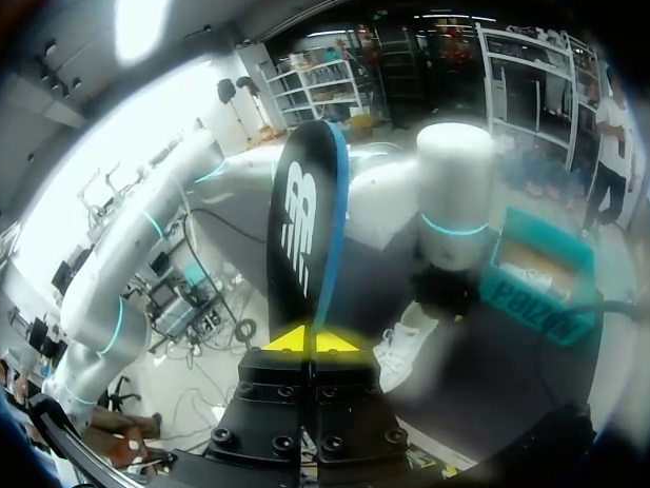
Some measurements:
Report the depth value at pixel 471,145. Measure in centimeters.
about 17.2 centimeters
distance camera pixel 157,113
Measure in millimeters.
about 2680 millimeters
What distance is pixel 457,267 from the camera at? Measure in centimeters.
about 27.8 centimeters
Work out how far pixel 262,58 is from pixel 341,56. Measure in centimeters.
about 251.7 centimeters
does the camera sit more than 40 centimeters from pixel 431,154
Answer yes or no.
no
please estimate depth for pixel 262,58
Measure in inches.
about 145.4 inches
